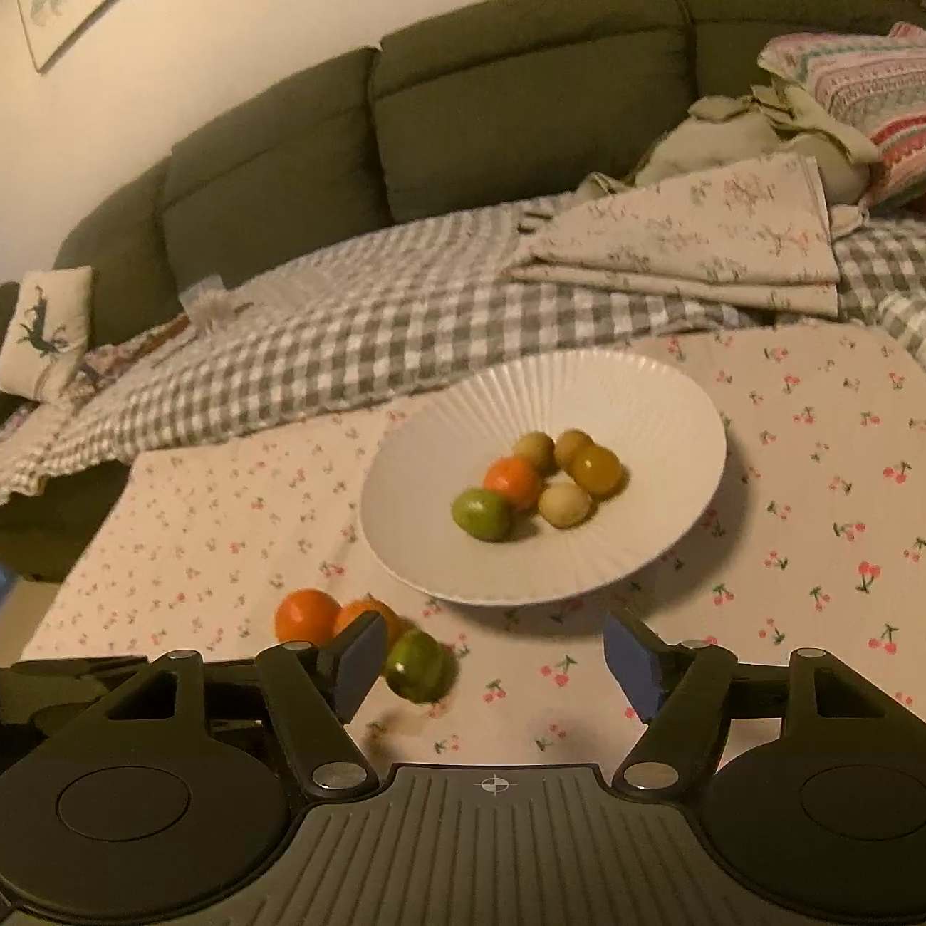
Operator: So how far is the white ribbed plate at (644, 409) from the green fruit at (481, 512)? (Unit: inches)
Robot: Approximately 4.8 inches
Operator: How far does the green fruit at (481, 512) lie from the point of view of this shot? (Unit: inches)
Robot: Approximately 11.3 inches
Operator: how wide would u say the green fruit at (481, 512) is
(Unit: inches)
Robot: Approximately 1.4 inches
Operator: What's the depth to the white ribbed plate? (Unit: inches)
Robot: Approximately 12.6 inches
